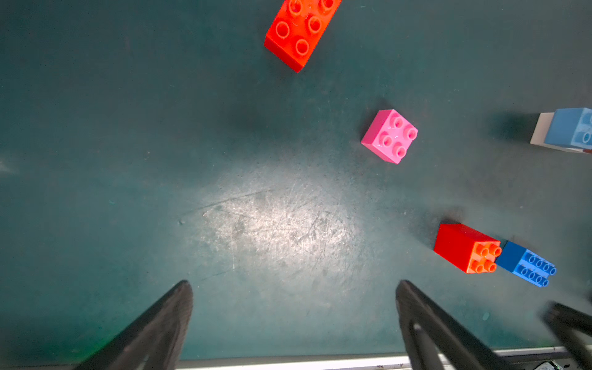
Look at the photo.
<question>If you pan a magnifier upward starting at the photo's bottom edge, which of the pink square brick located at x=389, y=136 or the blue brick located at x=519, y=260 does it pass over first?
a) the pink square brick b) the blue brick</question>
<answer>b)</answer>
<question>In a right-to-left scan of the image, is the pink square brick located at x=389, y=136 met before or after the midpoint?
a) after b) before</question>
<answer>b)</answer>
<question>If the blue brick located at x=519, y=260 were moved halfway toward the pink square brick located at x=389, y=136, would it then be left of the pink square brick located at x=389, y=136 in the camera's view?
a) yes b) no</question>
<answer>b)</answer>
